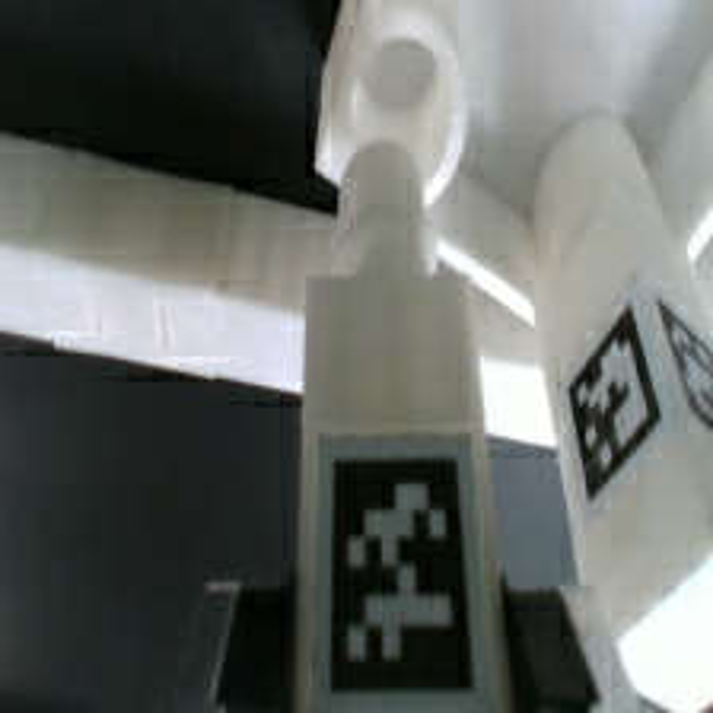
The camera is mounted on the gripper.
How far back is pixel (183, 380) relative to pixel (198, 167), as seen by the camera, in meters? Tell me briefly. The depth gap between pixel (198, 167) and the farther pixel (183, 380) is 0.042 m.
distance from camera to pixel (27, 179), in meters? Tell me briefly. Along the camera's viewing axis, pixel (27, 179) is 0.154 m out.
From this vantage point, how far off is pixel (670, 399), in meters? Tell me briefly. Pixel (670, 399) is at a depth of 0.104 m.
